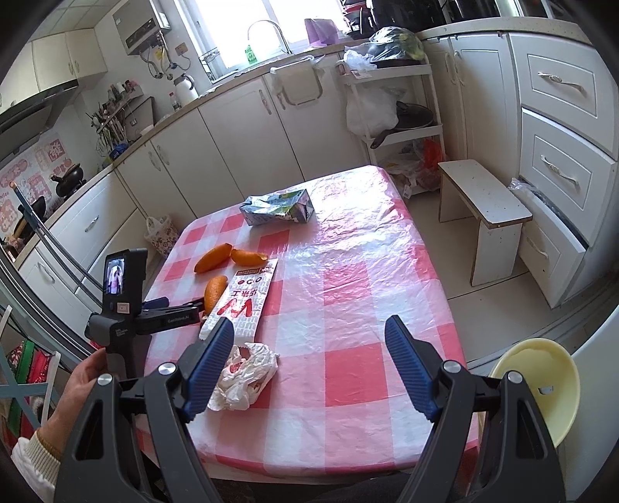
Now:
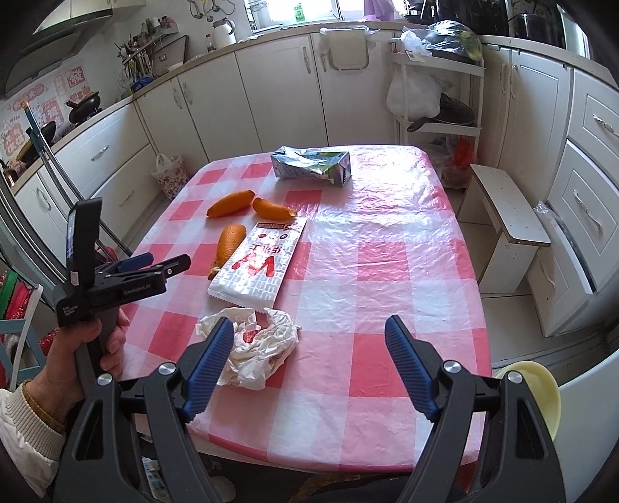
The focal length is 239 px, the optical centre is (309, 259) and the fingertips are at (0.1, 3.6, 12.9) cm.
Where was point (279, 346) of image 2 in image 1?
[257, 371]
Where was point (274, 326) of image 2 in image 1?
[253, 356]
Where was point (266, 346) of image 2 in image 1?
[245, 372]
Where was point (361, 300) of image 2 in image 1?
[329, 321]
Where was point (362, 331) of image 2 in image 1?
[332, 348]
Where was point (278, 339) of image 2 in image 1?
[256, 366]
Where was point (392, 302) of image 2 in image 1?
[356, 318]
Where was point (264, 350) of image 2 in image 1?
[243, 375]
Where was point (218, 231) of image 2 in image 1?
[204, 285]
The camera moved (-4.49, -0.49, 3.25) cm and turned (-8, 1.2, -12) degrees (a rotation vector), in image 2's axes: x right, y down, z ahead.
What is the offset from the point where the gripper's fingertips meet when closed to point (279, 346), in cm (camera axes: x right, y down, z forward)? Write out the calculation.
Same point in image 1: (257, 371)
Lens distortion: too large to triangulate
Depth by eye ≈ 17.0 cm
Right of the camera ≈ -2.3 cm
Down from the camera ≈ 6.6 cm
Offset = (right, down, depth) - fingertips = (-2.3, 6.6, 17.0) - (0.1, 3.6, 12.9) = (-2.4, 3.0, 4.1) cm
Between the fingers? no
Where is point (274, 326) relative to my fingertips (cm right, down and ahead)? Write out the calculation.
Same point in image 1: (253, 356)
Lens distortion: too large to triangulate
Depth by eye ≈ 18.7 cm
Right of the camera ≈ -2.8 cm
Down from the camera ≈ 5.4 cm
Offset = (right, down, depth) - fingertips = (-2.8, 5.4, 18.7) - (0.1, 3.6, 12.9) = (-2.9, 1.8, 5.8) cm
Between the fingers? no
